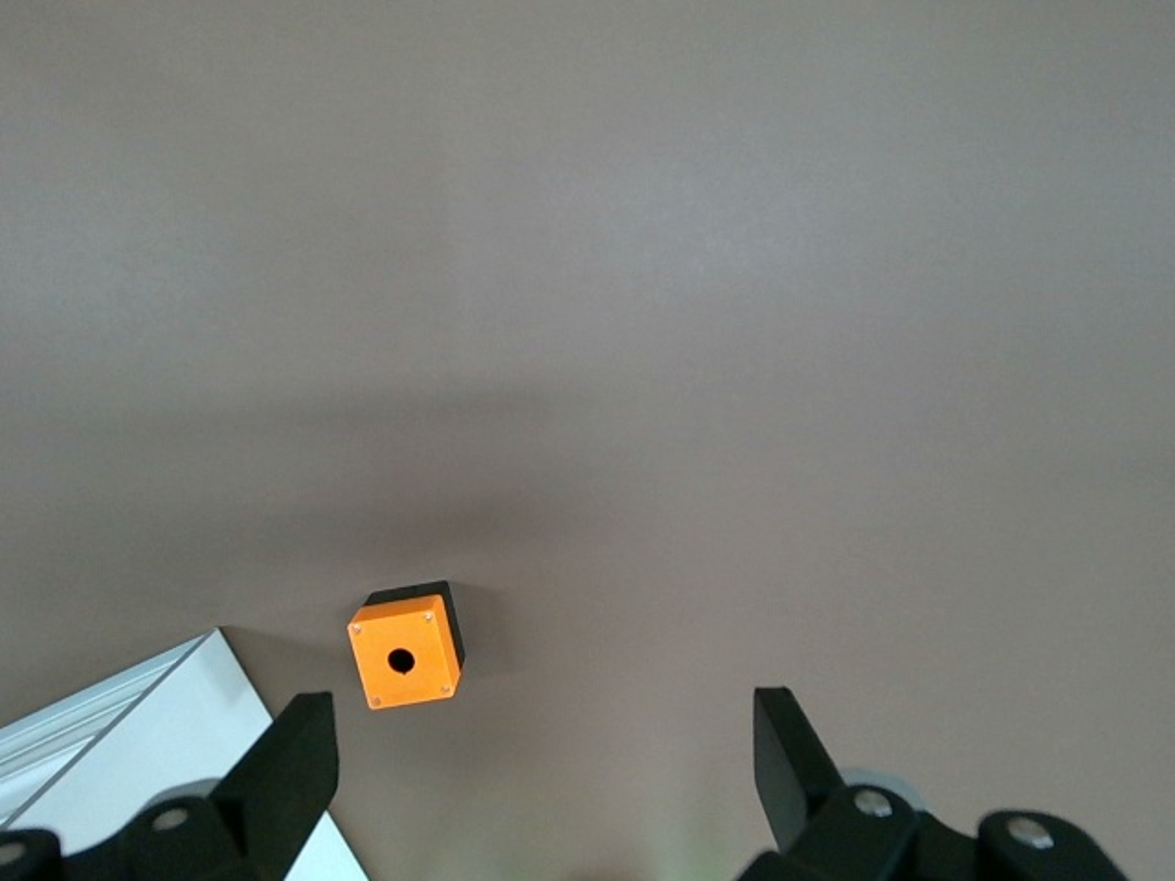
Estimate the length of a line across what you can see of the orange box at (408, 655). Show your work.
Physical span ≈ 9.4 cm
Edge pixels: (397, 590), (416, 702)
Span in the image = √((416 - 397)² + (702 - 590)²) = 114 px
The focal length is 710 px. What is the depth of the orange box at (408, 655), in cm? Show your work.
Depth = focal length · physical span / span in the image = 710 · 9.4 / 114 = 58.5 cm
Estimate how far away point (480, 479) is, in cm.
60.3
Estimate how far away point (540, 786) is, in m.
0.66
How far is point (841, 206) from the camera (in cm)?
55.6
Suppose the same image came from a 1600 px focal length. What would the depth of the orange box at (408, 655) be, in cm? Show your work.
Depth = focal length · physical span / span in the image = 1600 · 9.4 / 114 = 131.9 cm
